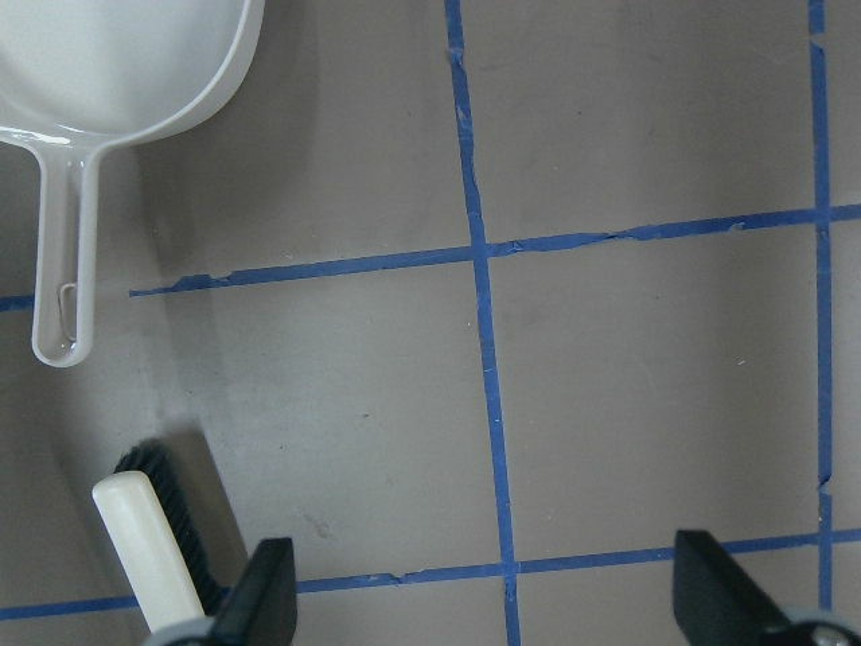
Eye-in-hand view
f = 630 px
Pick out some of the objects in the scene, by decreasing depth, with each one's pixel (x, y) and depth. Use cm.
white plastic dustpan: [81, 81]; 42.2 cm
white brush: [140, 530]; 41.3 cm

